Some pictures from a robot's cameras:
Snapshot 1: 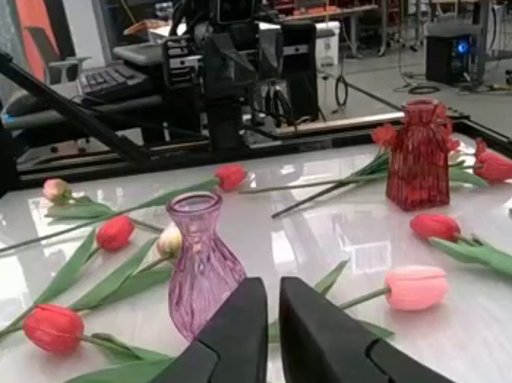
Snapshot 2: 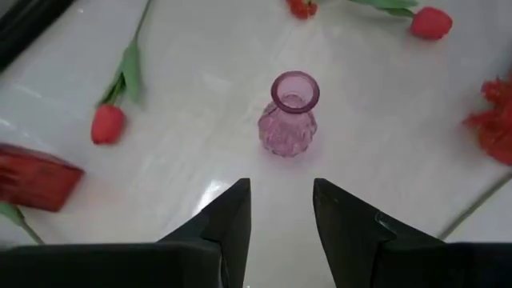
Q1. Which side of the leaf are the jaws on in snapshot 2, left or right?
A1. right

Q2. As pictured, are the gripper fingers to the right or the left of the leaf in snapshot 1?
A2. right

